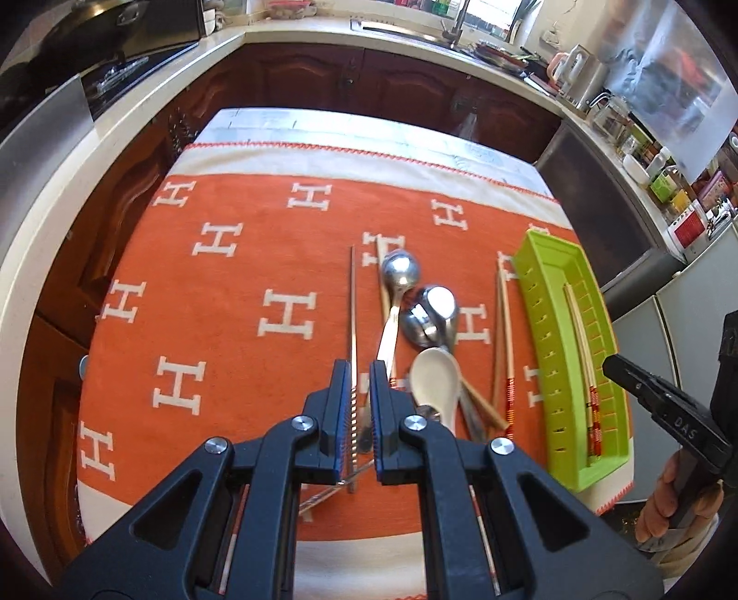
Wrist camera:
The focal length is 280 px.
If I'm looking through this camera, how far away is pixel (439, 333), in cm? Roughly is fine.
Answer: Approx. 24 cm
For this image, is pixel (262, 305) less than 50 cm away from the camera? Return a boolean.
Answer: True
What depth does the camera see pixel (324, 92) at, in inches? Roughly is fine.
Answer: Approx. 28 in
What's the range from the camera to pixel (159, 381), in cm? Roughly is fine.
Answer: Approx. 18 cm
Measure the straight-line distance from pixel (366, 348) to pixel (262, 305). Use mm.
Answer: Approx. 98 mm
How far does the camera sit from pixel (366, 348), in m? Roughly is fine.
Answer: Approx. 0.24 m
